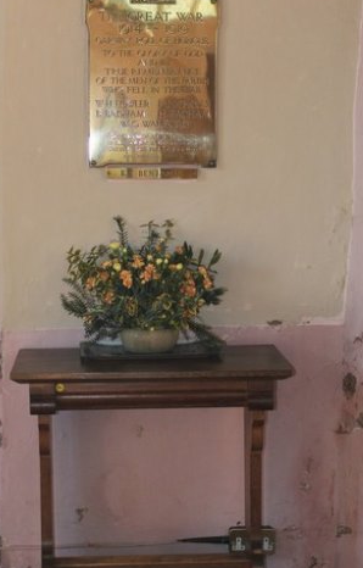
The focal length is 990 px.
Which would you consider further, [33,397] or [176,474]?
[176,474]

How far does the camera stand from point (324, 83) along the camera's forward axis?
3.26 m

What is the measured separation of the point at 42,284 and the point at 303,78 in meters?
1.09

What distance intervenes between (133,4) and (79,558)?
177 centimetres

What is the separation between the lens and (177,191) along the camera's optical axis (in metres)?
3.24

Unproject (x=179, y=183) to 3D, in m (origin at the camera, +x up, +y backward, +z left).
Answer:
(0.33, -3.24, 0.01)

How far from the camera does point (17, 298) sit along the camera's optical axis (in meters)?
3.21

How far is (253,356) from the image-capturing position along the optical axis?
304 cm

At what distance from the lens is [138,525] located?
130 inches

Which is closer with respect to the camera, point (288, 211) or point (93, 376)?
point (93, 376)

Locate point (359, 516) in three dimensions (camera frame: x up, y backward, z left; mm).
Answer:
(-769, -3259, -592)

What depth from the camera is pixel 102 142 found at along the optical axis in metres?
3.19

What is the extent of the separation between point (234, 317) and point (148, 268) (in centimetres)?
46

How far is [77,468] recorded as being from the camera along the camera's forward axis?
3282mm

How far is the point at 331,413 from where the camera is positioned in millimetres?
3361

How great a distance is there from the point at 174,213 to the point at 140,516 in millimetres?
1020

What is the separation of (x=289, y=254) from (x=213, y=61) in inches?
26.6

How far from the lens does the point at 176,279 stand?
2.98m

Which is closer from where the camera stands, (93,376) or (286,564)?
(93,376)

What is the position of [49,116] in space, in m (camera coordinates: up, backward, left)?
(0.54, -3.18, 0.42)

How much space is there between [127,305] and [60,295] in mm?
345
